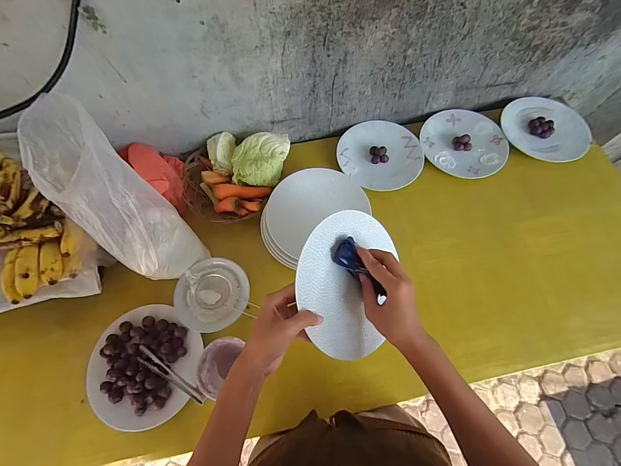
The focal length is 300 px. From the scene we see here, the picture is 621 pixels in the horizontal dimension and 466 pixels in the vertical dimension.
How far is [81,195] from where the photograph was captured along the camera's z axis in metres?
0.397

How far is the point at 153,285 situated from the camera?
2.022ft

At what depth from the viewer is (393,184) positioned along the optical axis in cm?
68.0

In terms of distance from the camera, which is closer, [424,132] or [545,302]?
[545,302]

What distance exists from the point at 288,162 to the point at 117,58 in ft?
1.199

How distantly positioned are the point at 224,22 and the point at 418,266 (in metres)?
0.569

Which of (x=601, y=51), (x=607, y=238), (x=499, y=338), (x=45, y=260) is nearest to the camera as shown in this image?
(x=45, y=260)

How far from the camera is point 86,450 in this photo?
502 millimetres

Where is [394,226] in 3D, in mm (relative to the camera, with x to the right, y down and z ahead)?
(189, -14, 680)

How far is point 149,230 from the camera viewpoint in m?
0.506

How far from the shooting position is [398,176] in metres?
0.692

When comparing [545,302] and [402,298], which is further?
[545,302]

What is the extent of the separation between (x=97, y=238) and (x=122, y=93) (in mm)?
278

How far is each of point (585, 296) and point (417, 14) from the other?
63.0cm

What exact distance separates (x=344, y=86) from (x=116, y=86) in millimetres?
438

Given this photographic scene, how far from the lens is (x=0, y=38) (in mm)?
433

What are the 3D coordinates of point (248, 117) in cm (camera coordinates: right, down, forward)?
(-13.8, -25.9, 67.5)

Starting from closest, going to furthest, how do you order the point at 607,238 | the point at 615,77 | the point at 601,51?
the point at 607,238, the point at 601,51, the point at 615,77

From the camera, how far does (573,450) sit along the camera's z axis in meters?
1.183

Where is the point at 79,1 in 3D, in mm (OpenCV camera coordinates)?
(-311, -310, 404)

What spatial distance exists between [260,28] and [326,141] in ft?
1.001

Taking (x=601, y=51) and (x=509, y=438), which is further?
(x=601, y=51)

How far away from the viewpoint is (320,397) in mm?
538
